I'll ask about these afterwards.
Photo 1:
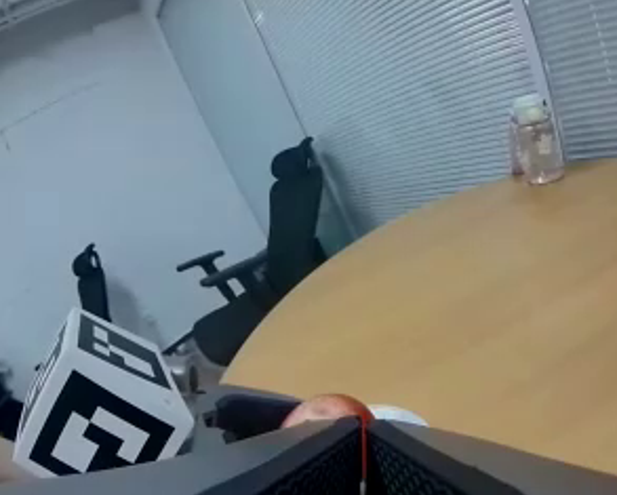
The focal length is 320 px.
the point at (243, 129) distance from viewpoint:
6.1 feet.
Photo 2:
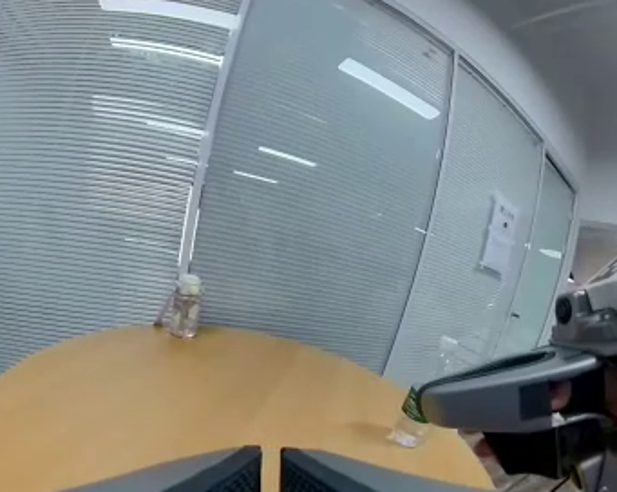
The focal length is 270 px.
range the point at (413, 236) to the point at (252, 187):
2.6 feet.
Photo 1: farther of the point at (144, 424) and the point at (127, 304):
The point at (127, 304).
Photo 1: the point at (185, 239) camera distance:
7.4 feet.
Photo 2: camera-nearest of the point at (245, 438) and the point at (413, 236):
The point at (245, 438).
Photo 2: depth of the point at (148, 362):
1.6 feet.
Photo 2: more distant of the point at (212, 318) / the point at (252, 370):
The point at (212, 318).
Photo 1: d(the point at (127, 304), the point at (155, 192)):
2.6 feet.
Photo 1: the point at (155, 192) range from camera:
7.1 feet.
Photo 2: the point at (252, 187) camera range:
3.3 feet.
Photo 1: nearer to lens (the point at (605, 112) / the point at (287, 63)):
The point at (605, 112).
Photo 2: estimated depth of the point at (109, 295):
2.7 feet.
